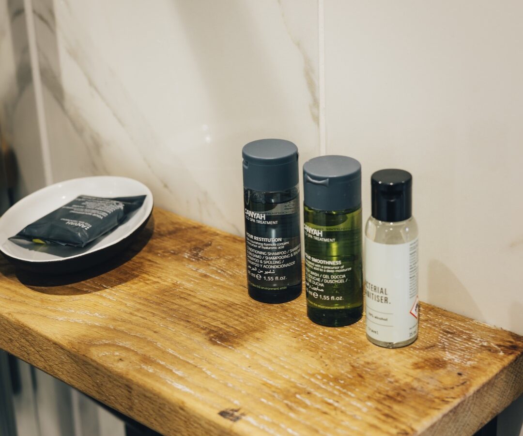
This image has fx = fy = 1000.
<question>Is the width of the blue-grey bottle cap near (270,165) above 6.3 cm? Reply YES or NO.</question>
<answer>NO.</answer>
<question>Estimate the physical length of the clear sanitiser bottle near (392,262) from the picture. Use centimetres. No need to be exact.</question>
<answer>Around 10 cm.</answer>
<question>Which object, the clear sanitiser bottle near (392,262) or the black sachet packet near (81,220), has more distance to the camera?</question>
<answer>The black sachet packet.</answer>
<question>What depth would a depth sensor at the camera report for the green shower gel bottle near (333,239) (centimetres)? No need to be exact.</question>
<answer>Around 57 cm.</answer>
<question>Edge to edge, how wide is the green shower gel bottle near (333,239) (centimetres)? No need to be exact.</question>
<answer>Around 3 cm.</answer>
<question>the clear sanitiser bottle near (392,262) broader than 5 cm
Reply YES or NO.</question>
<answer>NO.</answer>
